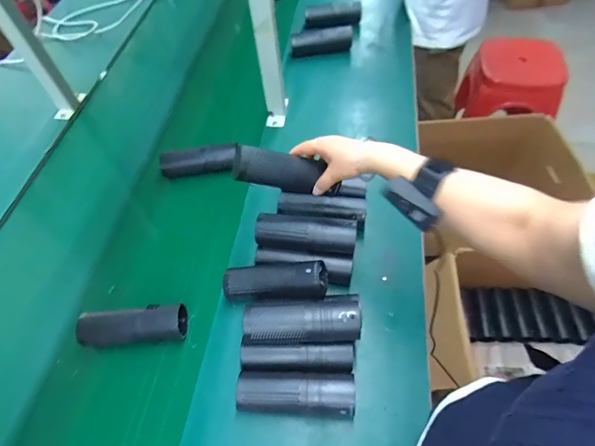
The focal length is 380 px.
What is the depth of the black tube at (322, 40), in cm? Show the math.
Edge pixels: (290, 45), (353, 37)
True size ~ 16.4 cm
Size in the image = sqrt((353 - 290)**2 + (45 - 37)**2) = 64 px
Distance = focal length * true size / size in the image = 380 * 16.4 / 64 = 97.4 cm
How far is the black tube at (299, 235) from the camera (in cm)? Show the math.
Edge pixels: (255, 228), (356, 240)
True size ~ 16.6 cm
Size in the image = sqrt((356 - 255)**2 + (240 - 228)**2) = 102 px
Distance = focal length * true size / size in the image = 380 * 16.6 / 102 = 61.8 cm
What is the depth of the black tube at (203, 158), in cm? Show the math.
Edge pixels: (159, 165), (236, 155)
True size ~ 15.9 cm
Size in the image = sqrt((236 - 159)**2 + (165 - 155)**2) = 78 px
Distance = focal length * true size / size in the image = 380 * 15.9 / 78 = 77.5 cm
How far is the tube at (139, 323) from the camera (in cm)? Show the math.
Edge pixels: (75, 332), (188, 320)
True size ~ 17.8 cm
Size in the image = sqrt((188 - 75)**2 + (332 - 320)**2) = 114 px
Distance = focal length * true size / size in the image = 380 * 17.8 / 114 = 59.3 cm
